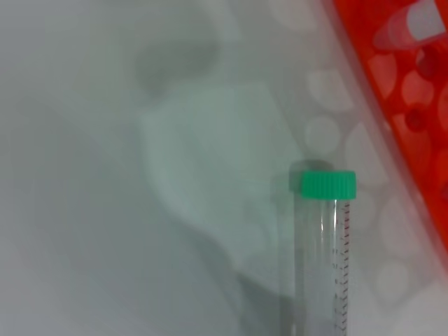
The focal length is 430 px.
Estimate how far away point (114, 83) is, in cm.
15.6
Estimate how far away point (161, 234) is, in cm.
16.3
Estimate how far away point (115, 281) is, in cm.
15.8
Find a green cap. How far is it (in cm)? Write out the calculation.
Position in the image: (319, 185)
Opposite edges: (328, 171), (328, 199)
Span in pixels = 199 - 171 = 28 px
Physical span ≈ 1.1 cm
Distance from the camera = focal length · physical span / span in pixels = 430 · 1.1 / 28 = 16.9 cm
